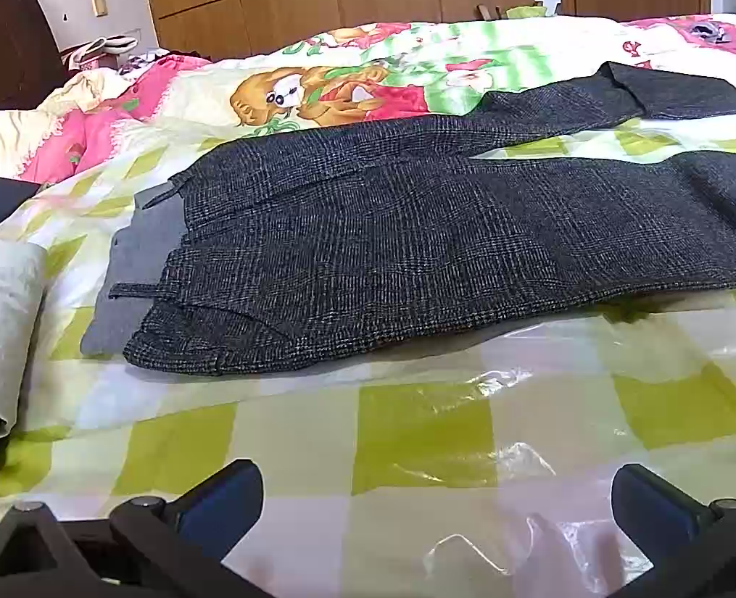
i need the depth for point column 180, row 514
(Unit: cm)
10.1 cm
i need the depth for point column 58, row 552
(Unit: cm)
6.9 cm
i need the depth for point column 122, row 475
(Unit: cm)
22.6 cm
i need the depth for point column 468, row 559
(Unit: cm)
16.2 cm
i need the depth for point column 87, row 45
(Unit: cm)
139.3 cm
